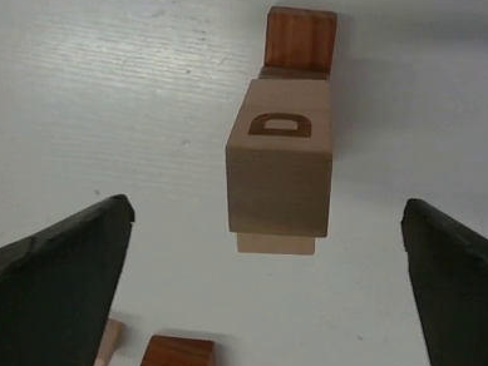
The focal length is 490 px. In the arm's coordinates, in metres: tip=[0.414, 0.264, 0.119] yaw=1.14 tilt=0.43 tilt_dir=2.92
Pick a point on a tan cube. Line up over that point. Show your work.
Tan cube: at (279, 151)
Spot straight below the gripper: (264, 210)
Error right in the picture ≈ 0.005 m
Error up in the picture ≈ 0.022 m
Picture right, in the arm's axes = (cos(yaw), sin(yaw)) = (cos(1.14), sin(1.14)) = (0.418, 0.909)
Picture up, in the arm's axes = (-sin(yaw), cos(yaw)) = (-0.909, 0.418)
Move = error right × picture right + error up × picture up = 0.005 × (0.418, 0.909) + 0.022 × (-0.909, 0.418) = (-0.018, 0.014) m
Target = tip + move = (0.414, 0.264) + (-0.018, 0.014) = (0.396, 0.278) m
Distance to move = √((-0.018)² + 0.014²) = 0.023 m
Lined up before the move (within 0.02 m)? 0.023 ≥ 0.02, so no
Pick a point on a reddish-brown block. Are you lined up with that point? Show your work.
Reddish-brown block: at (178, 364)
Spot straight below the gripper: (264, 210)
Error right in the picture ≈ -0.069 m
Error up in the picture ≈ -0.175 m
Picture right, in the arm's axes = (cos(yaw), sin(yaw)) = (cos(1.14), sin(1.14)) = (0.418, 0.909)
Picture up, in the arm's axes = (-sin(yaw), cos(yaw)) = (-0.909, 0.418)
Move = error right × picture right + error up × picture up = -0.069 × (0.418, 0.909) + (-0.175) × (-0.909, 0.418) = (0.130, -0.136) m
Target = tip + move = (0.414, 0.264) + (0.130, -0.136) = (0.544, 0.128) m
Distance to move = √(0.130² + (-0.136)²) = 0.188 m
Lined up (within 0.02 m)? 0.188 ≥ 0.02, so no
